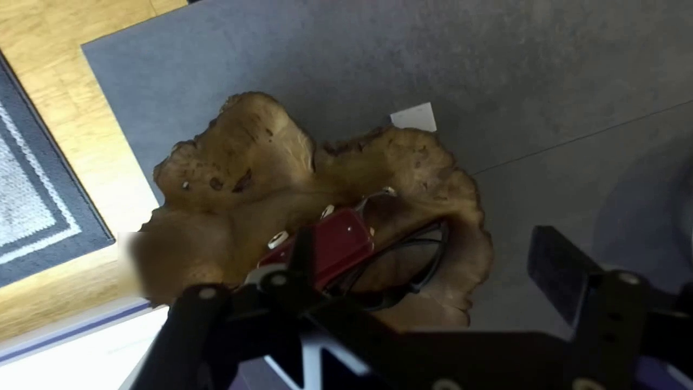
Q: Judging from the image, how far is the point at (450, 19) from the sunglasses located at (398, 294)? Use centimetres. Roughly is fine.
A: roughly 26 centimeters
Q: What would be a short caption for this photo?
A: Gripper above a rustic wooden bowl
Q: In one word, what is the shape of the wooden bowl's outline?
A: Irregular
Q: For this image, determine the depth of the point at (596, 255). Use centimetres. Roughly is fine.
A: roughly 41 centimeters
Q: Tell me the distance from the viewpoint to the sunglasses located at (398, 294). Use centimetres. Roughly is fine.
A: roughly 39 centimeters
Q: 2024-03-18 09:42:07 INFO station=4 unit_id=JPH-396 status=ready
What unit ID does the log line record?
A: The log line records the unit ID JPH-396.
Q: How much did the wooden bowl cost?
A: I can't tell its price from the photo.
